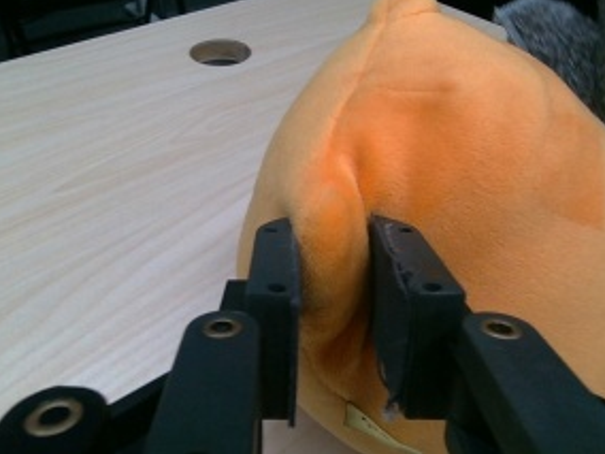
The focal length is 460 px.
In this image, which is closer: the spot at column 412, row 440 or the spot at column 18, row 220?
Answer:
the spot at column 412, row 440
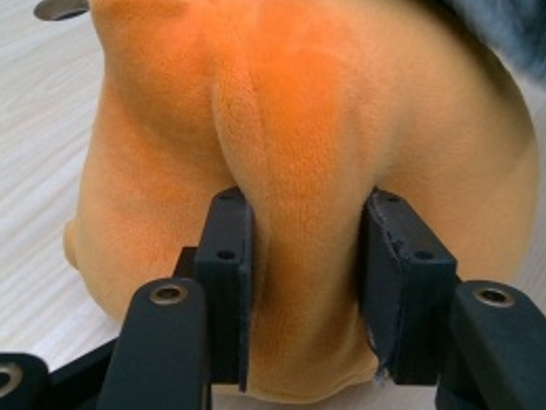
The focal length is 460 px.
In this image, which is closer: the spot at column 24, row 65 or the spot at column 229, row 130?
Answer:
the spot at column 229, row 130
